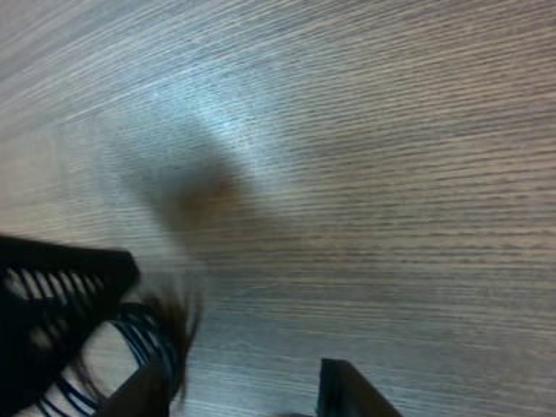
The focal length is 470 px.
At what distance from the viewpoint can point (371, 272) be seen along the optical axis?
21.3 centimetres

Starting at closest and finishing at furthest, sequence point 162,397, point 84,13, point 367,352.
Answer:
point 162,397 < point 367,352 < point 84,13

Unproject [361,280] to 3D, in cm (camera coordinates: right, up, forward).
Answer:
(3.7, -3.3, 21.6)

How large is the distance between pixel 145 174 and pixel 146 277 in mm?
63

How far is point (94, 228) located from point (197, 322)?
9.7 centimetres

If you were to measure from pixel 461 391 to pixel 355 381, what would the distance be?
0.471ft

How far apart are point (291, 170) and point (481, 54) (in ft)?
0.304

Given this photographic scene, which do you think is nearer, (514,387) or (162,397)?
(162,397)

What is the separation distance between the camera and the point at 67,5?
0.289 meters

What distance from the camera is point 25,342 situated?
17.3cm

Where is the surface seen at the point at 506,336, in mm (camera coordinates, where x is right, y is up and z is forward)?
(90, -51, 190)

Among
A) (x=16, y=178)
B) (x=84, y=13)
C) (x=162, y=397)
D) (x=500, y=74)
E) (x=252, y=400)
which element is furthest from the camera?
(x=16, y=178)

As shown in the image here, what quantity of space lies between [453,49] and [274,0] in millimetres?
86

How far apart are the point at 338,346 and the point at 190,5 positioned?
0.189 m

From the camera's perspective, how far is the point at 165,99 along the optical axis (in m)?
0.259

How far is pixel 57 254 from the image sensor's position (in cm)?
18.8

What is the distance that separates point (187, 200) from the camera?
260 millimetres

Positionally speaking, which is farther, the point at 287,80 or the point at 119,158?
the point at 119,158

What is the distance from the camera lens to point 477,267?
19.2 centimetres

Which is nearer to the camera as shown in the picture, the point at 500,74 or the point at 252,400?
the point at 500,74

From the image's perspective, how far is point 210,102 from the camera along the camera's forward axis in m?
0.244

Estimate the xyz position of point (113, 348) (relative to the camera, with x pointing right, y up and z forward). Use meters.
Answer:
(-0.110, -0.094, 0.307)

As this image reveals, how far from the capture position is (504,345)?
7.50 inches
